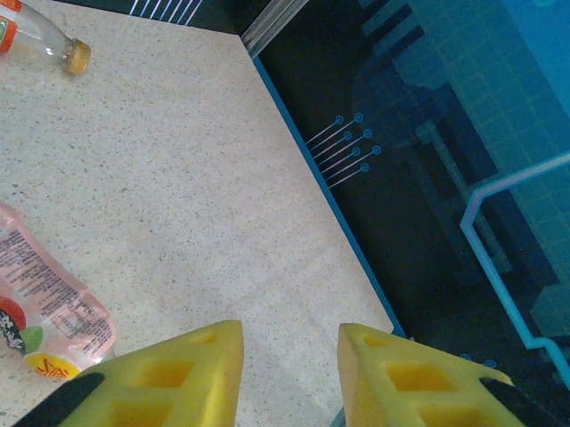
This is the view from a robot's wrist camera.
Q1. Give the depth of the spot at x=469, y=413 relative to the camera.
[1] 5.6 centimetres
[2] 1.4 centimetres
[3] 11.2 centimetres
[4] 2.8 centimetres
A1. 1

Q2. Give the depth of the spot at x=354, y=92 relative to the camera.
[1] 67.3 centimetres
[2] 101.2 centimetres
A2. 1

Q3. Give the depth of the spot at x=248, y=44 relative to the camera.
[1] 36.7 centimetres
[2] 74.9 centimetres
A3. 2

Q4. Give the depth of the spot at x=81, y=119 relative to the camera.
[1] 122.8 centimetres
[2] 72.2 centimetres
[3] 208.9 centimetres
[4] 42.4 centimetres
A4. 4

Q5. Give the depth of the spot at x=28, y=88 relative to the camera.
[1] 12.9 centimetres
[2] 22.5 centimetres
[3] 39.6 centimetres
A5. 3

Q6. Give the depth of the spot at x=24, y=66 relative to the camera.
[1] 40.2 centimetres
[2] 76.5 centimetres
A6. 1

